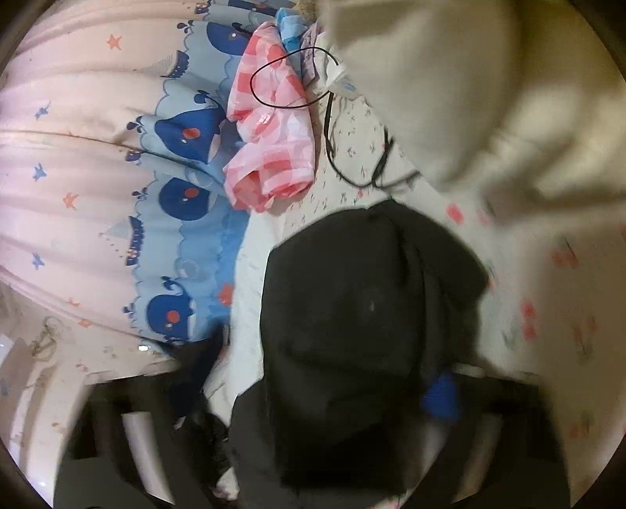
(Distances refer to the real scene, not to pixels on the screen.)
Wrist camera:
point-to-point distance point (201,290)–point (357,198): 80.8 cm
camera range to point (366,144): 25.1 cm
point (204,300) to point (331,122) straight line: 82.2 cm
proximity winner point (118,284) vs point (331,122): Point (331,122)
point (357,198) depth value: 25.7 cm
